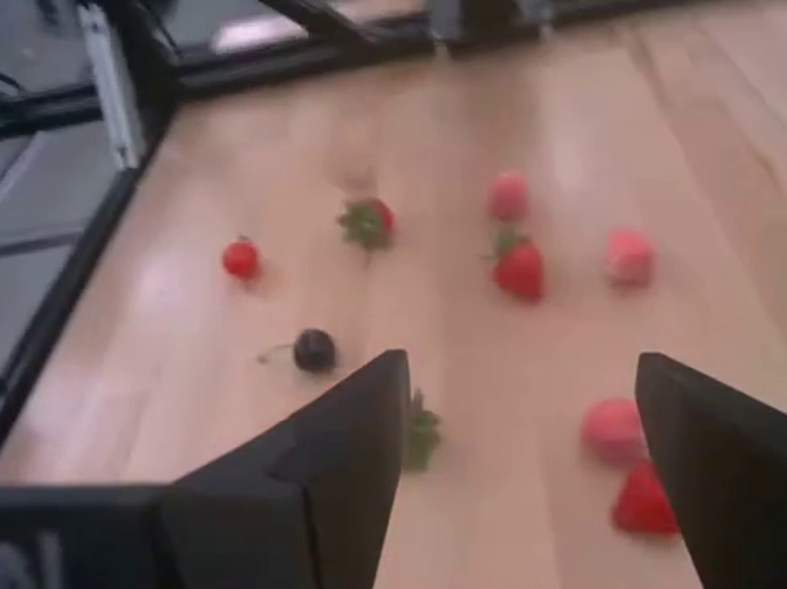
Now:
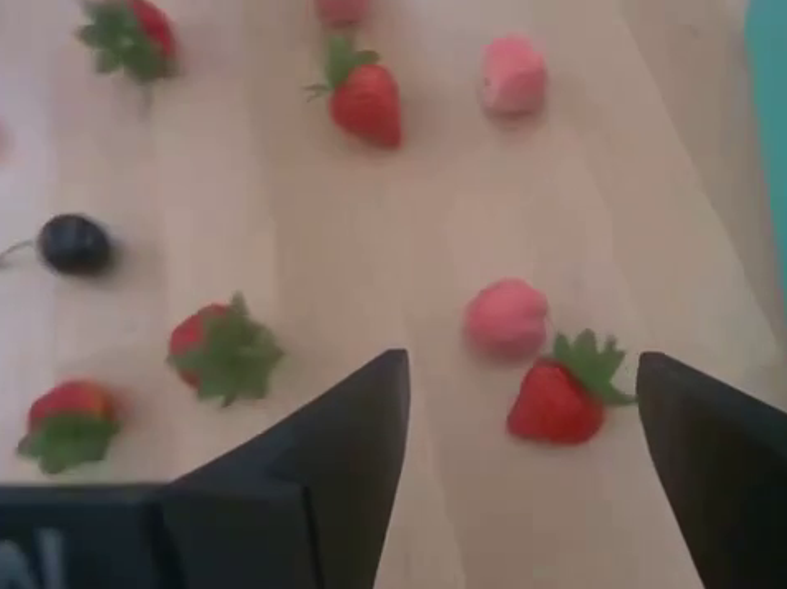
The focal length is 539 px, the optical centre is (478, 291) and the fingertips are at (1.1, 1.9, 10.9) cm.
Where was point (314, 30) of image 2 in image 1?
[487, 221]
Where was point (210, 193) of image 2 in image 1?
[404, 324]
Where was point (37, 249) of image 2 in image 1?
[293, 350]
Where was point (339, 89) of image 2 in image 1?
[502, 259]
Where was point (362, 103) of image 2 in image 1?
[517, 269]
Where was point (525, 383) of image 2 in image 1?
[626, 483]
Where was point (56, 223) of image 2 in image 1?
[306, 334]
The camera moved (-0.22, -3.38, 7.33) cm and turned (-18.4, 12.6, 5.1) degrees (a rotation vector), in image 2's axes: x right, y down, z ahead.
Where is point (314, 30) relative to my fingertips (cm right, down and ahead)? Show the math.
Same point in image 1: (487, 221)
Lens distortion: small
Corrected for the turn = (487, 221) rotated by (18.4, -12.6, -5.1) degrees = (345, 31)
Shift in x = 345 - 314 = 31 px
Pixels from centre = 345 - 478 = -133 px
Depth = (focal length × move right - pixels from centre × move ahead) / shift = (539 × (-0.22) - (-133) × 7.33) / 31 = (-118.58 - (-974.89)) / 31 = 856.31 / 31 = 27.6 cm
Right of the camera ≈ -8.5 cm
Down from the camera ≈ -13.5 cm
From the fingertips = (right, down, depth) - fingertips = (-8.5, -13.5, 27.6) - (1.1, 1.9, 10.9) = (-9.6, -15.4, 16.7) cm
Between the fingers? no
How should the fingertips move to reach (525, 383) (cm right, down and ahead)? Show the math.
Same point in image 1: (626, 483)
Lens distortion: small
Corrected for the turn = (626, 483) rotated by (18.4, -12.6, -5.1) degrees = (506, 291)
Shift in y = 291 - 383 = -92 px
Pixels from centre = 291 - 291 = 0 px
Depth = (focal length × move down - pixels from centre × move ahead) / shift = (539 × (-3.38) - 0 × 7.33) / (-92) = (-1821.82 - 0) / (-92) = -1821.82 / (-92) = 19.8 cm
Right of the camera = (x - centre x) × depth / focal length = (525 - 478) × 19.8 / 539 = 1.7 cm
Down from the camera = (y - centre y) × depth / focal length = (383 - 291) × 19.8 / 539 = 3.4 cm
From the fingertips = (right, down, depth) - fingertips = (1.7, 3.4, 19.8) - (1.1, 1.9, 10.9) = (0.6, 1.5, 8.9) cm
Between the fingers? no
